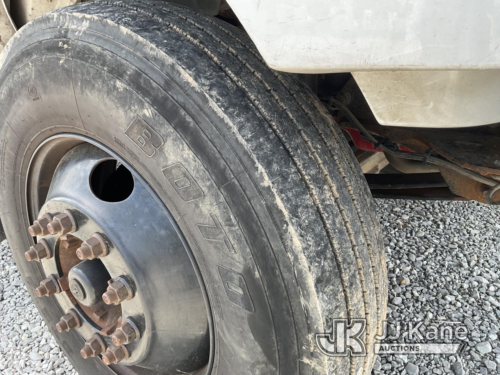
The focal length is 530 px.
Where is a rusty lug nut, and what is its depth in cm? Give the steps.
Position in the image: (92, 248)
Edge pixels: (76, 255), (105, 241)
Size in the image = sqrt((105 - 76)^2 + (255 - 241)^2) = 32 px
Real size ≈ 5.2 cm
Depth = focal length * real size / size in the image = 530 * 5.2 / 32 = 86.1 cm
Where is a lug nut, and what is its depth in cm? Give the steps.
Position in the image: (117, 291)
Edge pixels: (103, 300), (129, 284)
Size in the image = sqrt((129 - 103)^2 + (300 - 284)^2) = 31 px
Real size ≈ 4.8 cm
Depth = focal length * real size / size in the image = 530 * 4.8 / 31 = 82.1 cm
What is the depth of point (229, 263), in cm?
72.9
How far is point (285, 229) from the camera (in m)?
0.679
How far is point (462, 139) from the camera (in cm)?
90.7
